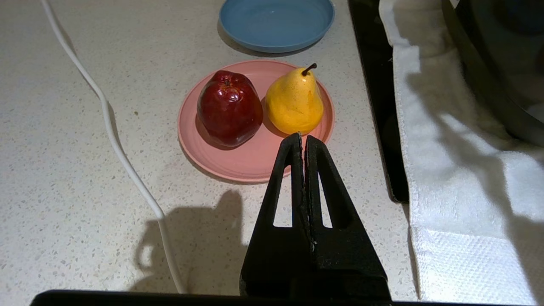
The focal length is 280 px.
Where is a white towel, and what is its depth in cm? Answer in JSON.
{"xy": [446, 170], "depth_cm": 32.8}
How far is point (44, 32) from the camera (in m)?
0.49
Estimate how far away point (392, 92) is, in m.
0.40
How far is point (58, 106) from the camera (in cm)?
40.0
